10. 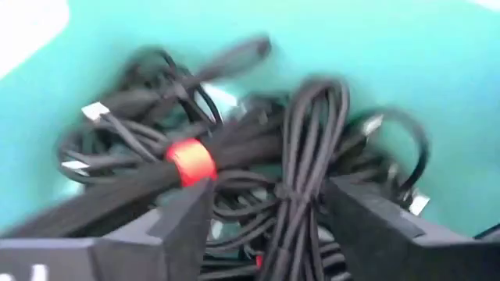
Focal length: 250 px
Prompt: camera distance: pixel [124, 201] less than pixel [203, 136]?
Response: Yes.

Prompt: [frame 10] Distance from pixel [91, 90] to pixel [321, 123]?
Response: 14.7 centimeters.

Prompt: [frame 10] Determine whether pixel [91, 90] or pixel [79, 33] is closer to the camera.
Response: Pixel [79, 33].

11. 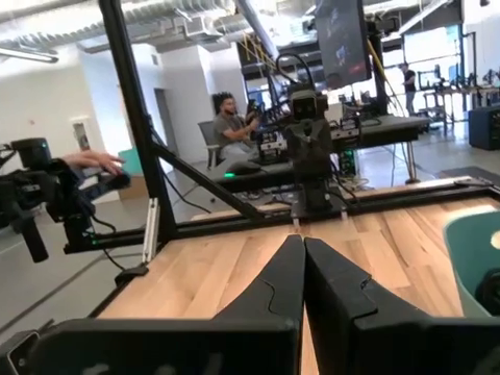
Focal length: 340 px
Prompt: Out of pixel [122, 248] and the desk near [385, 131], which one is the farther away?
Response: The desk near [385, 131].

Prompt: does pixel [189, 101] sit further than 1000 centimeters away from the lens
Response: No.

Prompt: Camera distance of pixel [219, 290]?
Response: 54.2 centimeters.

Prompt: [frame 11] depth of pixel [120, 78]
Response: 74.9 centimeters.

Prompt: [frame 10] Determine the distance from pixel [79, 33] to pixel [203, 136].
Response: 9.1 centimeters.

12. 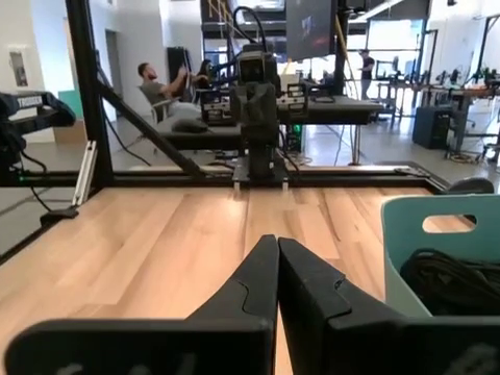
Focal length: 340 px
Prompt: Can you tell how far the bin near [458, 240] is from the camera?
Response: 36.9 centimeters.

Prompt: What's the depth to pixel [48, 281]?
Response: 42.6 centimeters.

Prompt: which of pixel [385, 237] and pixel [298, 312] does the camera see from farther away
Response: Pixel [385, 237].

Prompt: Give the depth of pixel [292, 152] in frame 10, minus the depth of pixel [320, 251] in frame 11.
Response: 4.4 centimeters.

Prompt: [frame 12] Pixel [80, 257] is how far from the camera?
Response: 48.1 centimeters.

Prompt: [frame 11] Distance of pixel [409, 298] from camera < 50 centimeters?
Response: Yes.

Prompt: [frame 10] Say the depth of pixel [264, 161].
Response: 14.7 centimeters.

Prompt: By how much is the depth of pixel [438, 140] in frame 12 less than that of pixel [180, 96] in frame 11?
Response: 128.2 centimeters.

